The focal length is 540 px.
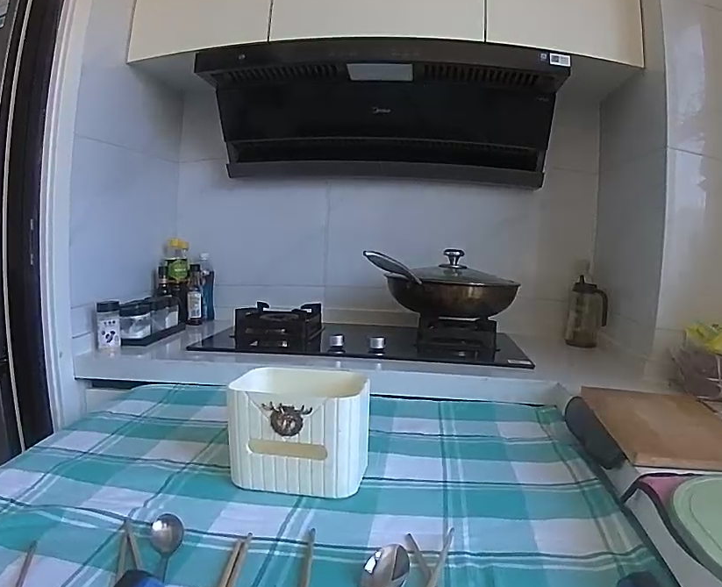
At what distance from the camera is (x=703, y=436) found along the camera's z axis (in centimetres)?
59.7

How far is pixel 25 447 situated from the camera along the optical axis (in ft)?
3.368

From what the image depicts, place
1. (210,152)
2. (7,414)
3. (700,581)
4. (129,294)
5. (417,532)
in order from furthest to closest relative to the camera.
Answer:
(210,152), (129,294), (7,414), (417,532), (700,581)

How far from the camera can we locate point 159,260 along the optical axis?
148.9 cm

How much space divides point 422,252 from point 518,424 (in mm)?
756

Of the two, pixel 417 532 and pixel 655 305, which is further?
pixel 655 305

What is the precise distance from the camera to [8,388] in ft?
3.396

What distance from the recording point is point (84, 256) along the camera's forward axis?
1.111 m

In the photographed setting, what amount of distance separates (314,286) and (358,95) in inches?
22.36

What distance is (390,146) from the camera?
1407 mm

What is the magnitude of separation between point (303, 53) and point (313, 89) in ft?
0.551

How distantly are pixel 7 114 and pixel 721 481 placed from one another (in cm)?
143.4

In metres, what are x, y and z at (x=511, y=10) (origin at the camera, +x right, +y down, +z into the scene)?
(0.329, -0.675, 1.099)

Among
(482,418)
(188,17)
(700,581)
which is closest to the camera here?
(700,581)

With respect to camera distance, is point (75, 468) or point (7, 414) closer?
point (75, 468)

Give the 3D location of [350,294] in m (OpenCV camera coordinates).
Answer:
(-0.031, 0.002, 1.571)

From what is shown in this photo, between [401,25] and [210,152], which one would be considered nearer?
[401,25]

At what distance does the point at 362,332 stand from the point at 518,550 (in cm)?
92.9

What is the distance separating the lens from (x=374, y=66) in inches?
47.92

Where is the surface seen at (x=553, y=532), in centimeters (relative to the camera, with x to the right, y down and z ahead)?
(20.7, 24.8, 50.7)

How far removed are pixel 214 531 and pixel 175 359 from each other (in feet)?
1.982

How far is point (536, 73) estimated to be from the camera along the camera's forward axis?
114.6 cm

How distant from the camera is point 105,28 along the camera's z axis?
108.7 cm
